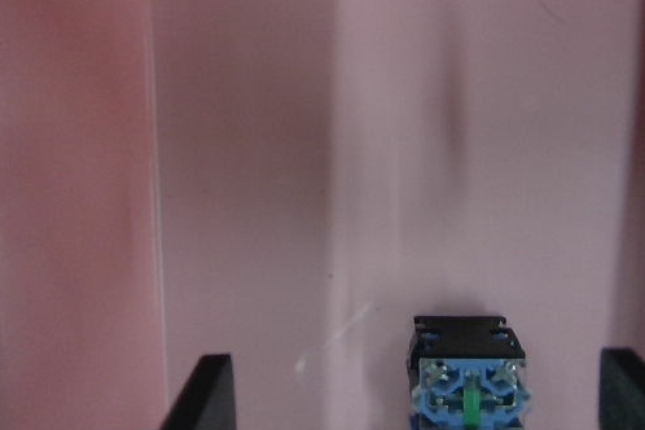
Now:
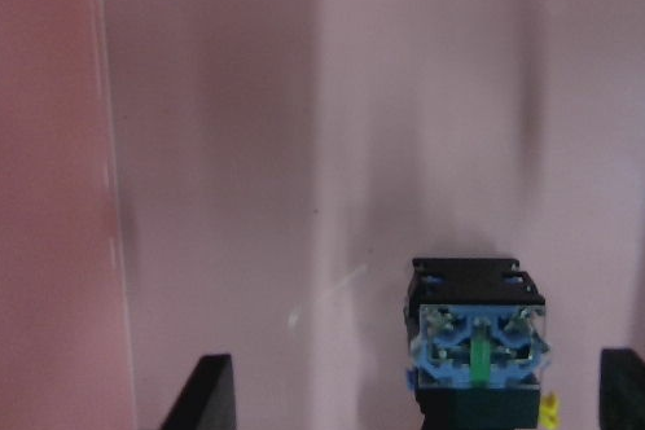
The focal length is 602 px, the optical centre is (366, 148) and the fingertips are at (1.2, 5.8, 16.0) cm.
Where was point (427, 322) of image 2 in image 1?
[425, 373]
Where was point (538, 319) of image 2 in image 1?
[520, 370]
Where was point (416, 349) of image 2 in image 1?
[416, 396]
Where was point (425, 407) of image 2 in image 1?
out of view
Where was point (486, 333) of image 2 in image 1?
[476, 383]
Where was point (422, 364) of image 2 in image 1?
[422, 410]
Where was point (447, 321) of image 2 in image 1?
[443, 373]
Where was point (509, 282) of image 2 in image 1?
[496, 338]
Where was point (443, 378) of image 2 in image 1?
[440, 422]
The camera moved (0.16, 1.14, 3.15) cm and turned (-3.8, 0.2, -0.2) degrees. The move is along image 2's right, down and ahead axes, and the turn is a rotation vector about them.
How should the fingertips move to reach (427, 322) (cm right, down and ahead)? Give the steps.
Same point in image 1: (425, 373)
Lens distortion: small
Without the rotation = (425, 373) rotated by (3.8, -0.2, 0.2) degrees = (421, 329)
Disparity in y = 329 - 322 = 7 px, too small to triangulate
Estimated depth ≈ 15.6 cm
Right of the camera = (x - centre x) * depth / focal length = (427 - 366) * 15.6 / 602 = 1.6 cm
Down from the camera = (y - centre y) * depth / focal length = (322 - 148) * 15.6 / 602 = 4.5 cm
Offset = (right, down, depth) - fingertips = (1.6, 4.5, 15.6) - (1.2, 5.8, 16.0) = (0.4, -1.3, -0.4) cm
Between the fingers? maybe
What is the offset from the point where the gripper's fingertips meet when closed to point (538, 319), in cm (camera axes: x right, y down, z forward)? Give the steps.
Same point in image 1: (520, 370)
Lens distortion: small
Without the rotation = (520, 370) rotated by (3.8, -0.2, 0.2) degrees = (514, 326)
Disparity in x = 514 - 538 = -24 px
Pixels from centre = 514 - 366 = 148 px
Depth = (focal length * move right - pixels from centre * move ahead) / disparity = (602 * 0.16 - 148 * 3.15) / (-24) = (96.32 - 466.2) / (-24) = -369.88 / (-24) = 15.4 cm
Right of the camera = (x - centre x) * depth / focal length = (538 - 366) * 15.4 / 602 = 4.4 cm
Down from the camera = (y - centre y) * depth / focal length = (319 - 148) * 15.4 / 602 = 4.4 cm
Offset = (right, down, depth) - fingertips = (4.4, 4.4, 15.4) - (1.2, 5.8, 16.0) = (3.2, -1.4, -0.6) cm
Between the fingers? maybe
